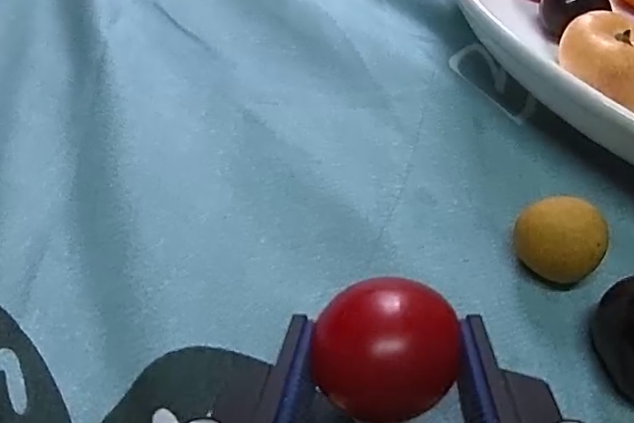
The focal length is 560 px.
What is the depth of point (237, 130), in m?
0.185
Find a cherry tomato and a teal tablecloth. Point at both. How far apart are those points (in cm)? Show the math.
Cherry tomato: at (386, 347), depth ≈ 10.3 cm
Teal tablecloth: at (202, 46), depth ≈ 21.6 cm
Offset in the image plane ≈ 11.5 cm
Depth offset = 21.6 - 10.3 = 11.3 cm
Total distance = √(offset in the image plane² + depth offset²) = √(11.5² + 11.3²) = 16.1 cm
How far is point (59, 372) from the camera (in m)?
0.118
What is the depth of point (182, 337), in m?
0.131
